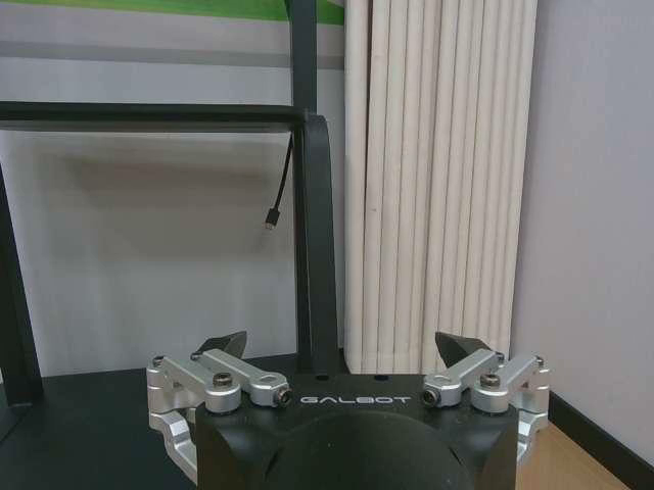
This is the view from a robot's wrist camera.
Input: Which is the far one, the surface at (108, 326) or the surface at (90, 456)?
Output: Farther: the surface at (108, 326)
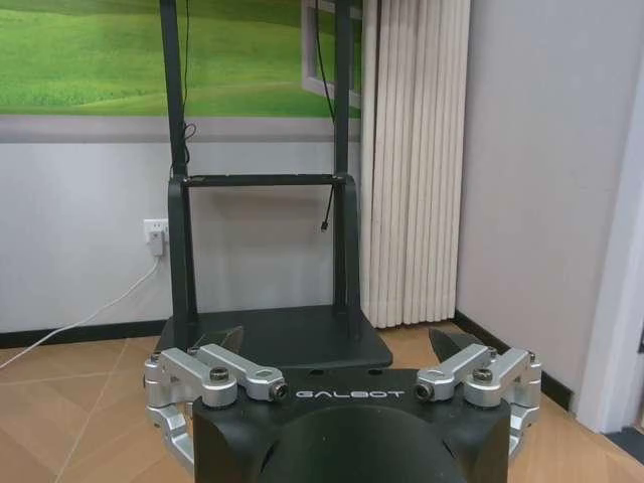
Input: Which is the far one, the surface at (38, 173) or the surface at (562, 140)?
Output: Farther: the surface at (38, 173)
